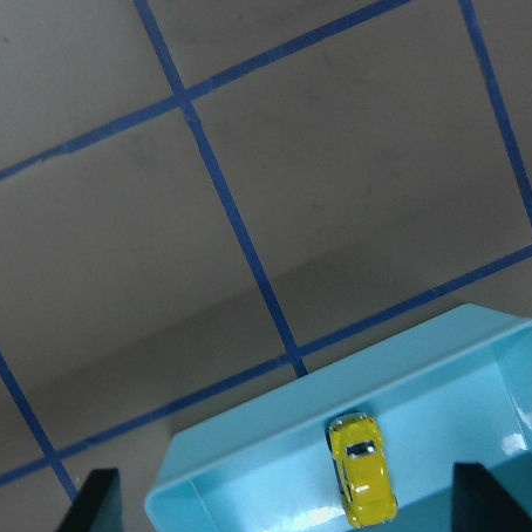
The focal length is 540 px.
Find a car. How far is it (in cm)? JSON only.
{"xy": [355, 440], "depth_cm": 47.3}
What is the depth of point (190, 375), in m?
0.490
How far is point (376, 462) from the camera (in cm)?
47.3
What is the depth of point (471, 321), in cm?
44.0
